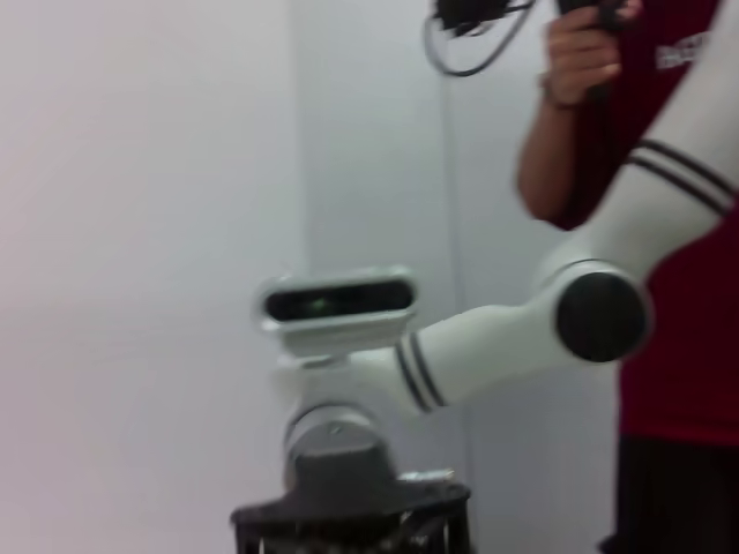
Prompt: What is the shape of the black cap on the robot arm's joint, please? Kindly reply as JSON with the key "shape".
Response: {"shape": "round"}

Prompt: Can you estimate how far point <216, 104> is from the dark red shirt at <695, 335>?
Response: about 62.4 centimeters

Prompt: what depth is the dark red shirt at <695, 335> at
Response: about 85.0 centimeters

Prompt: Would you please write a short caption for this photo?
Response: White robot arm beside a standing person

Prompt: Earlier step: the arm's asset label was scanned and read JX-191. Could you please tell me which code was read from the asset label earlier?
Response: JX-191

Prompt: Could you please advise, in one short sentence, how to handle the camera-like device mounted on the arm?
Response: Hold it by its casing and avoid touching or bumping the dark front panel.

Prompt: Which sits in front relative to the camera, point <494, 50> or point <276, 464>?
Response: point <276, 464>

